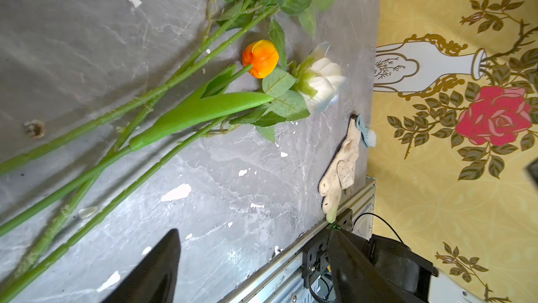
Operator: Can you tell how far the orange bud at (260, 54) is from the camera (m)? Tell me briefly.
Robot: About 0.210m.
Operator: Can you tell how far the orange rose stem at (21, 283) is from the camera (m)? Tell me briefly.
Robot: About 0.117m.
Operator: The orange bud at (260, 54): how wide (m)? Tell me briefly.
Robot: Around 0.030m across.
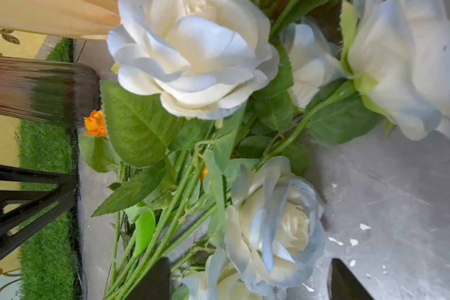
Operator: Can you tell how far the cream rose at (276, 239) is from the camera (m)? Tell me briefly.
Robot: About 0.147m.
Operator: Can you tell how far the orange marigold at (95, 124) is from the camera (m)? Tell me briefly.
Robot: About 0.302m.
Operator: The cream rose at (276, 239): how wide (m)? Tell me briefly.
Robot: Around 0.062m across.
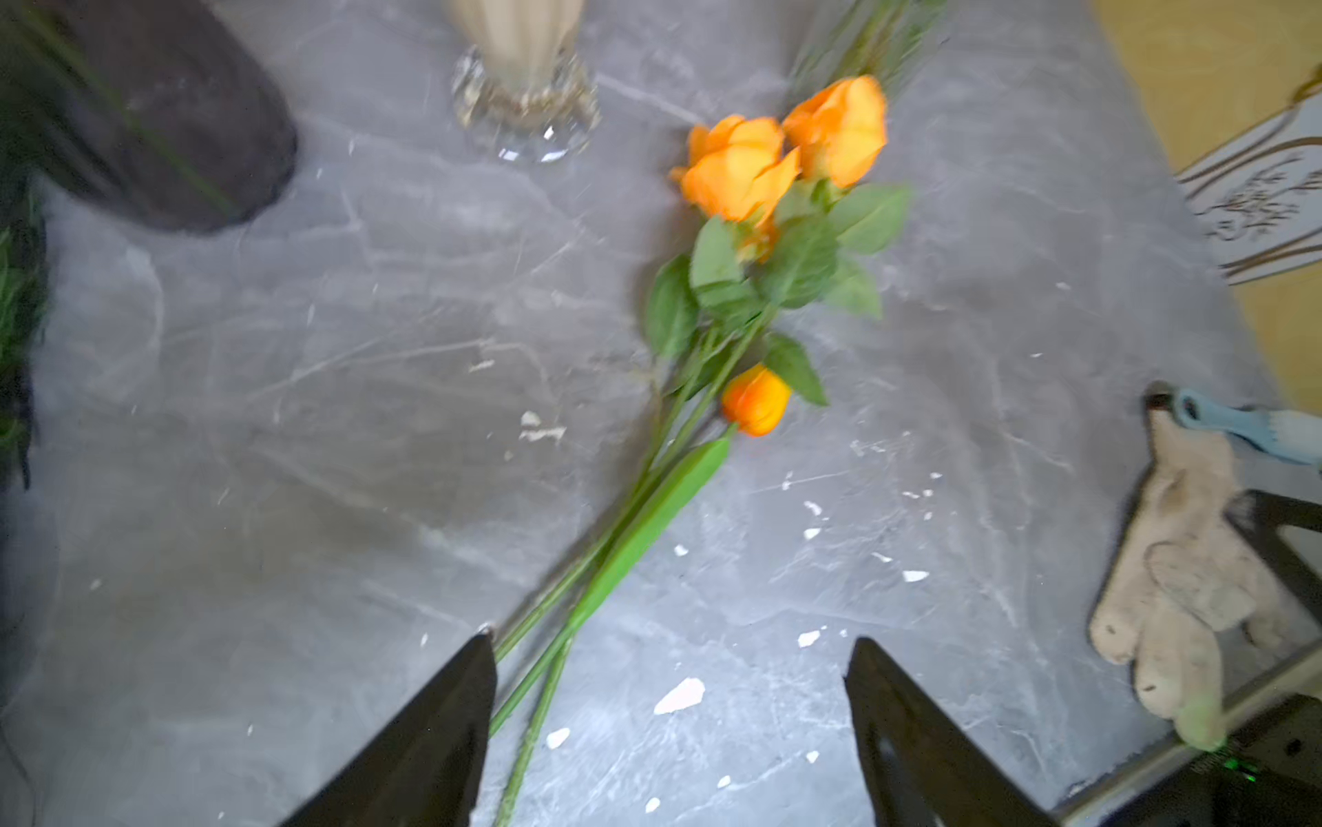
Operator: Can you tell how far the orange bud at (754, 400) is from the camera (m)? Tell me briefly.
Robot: About 0.257m.
